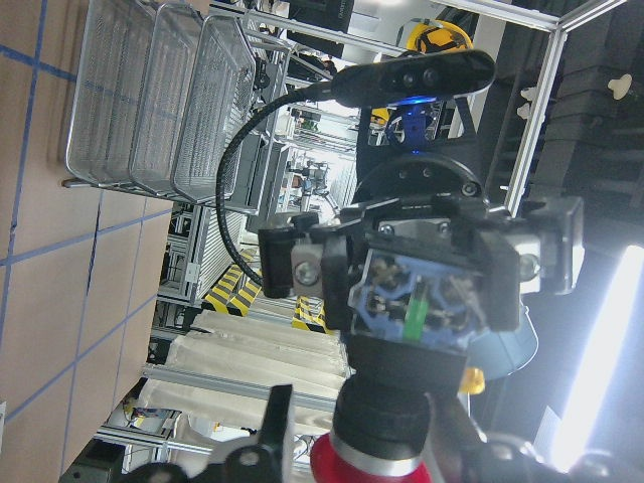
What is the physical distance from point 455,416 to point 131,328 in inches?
44.77

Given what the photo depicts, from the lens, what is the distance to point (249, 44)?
2.478 ft

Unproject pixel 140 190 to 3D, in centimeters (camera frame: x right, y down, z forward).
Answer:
(-28.9, -8.3, 73.1)

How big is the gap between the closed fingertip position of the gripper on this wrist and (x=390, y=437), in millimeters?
21

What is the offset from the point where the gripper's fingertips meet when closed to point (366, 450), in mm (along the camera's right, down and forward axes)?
(0, 5, -19)

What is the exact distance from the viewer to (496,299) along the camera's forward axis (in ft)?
0.432

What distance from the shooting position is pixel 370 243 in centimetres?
15.1

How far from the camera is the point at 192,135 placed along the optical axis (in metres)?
0.668

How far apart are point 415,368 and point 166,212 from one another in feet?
3.856

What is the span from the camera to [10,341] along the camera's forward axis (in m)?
0.618

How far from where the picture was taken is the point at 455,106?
26.1cm

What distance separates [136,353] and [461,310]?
1249 millimetres

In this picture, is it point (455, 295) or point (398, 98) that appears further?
point (398, 98)

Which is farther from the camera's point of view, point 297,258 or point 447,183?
point 447,183

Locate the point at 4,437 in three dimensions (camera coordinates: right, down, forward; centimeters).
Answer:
(-45.3, 27.4, 65.5)

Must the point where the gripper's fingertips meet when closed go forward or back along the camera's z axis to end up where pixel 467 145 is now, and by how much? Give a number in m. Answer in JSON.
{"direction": "forward", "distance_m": 0.092}

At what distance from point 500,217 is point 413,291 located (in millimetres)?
58

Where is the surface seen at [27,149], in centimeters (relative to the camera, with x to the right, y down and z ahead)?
(-36.0, -11.4, 56.4)

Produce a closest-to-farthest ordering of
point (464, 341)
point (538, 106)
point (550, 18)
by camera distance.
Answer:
point (464, 341), point (550, 18), point (538, 106)

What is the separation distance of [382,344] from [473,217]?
6.4 cm

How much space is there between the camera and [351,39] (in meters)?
1.700

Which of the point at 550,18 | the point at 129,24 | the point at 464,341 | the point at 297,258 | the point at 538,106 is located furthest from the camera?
the point at 538,106

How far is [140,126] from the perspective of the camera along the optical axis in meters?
0.630

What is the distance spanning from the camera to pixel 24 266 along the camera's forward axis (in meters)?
0.614

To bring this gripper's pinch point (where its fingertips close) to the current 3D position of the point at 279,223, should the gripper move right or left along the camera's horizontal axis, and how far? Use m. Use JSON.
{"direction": "left", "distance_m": 0.032}

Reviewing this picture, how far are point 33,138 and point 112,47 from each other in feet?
0.654
